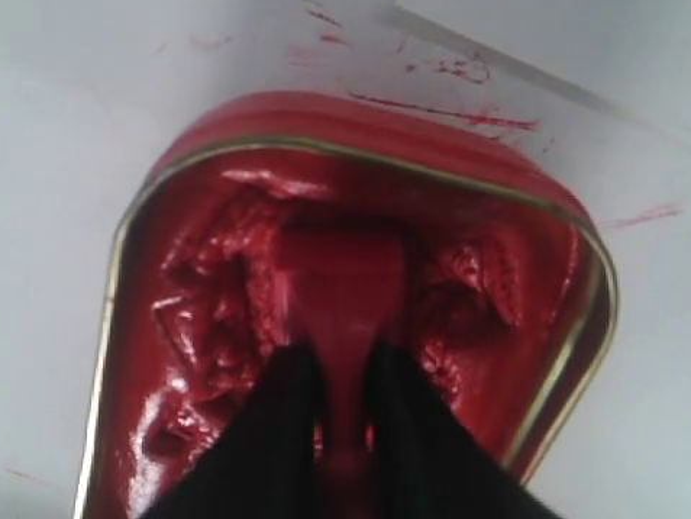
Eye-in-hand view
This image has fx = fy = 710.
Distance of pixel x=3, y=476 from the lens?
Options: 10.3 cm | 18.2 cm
18.2 cm
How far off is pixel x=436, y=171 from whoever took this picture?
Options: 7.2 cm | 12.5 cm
12.5 cm
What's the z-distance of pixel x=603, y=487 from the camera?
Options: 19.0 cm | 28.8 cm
19.0 cm
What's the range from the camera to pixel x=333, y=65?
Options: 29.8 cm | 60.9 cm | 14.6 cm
14.6 cm
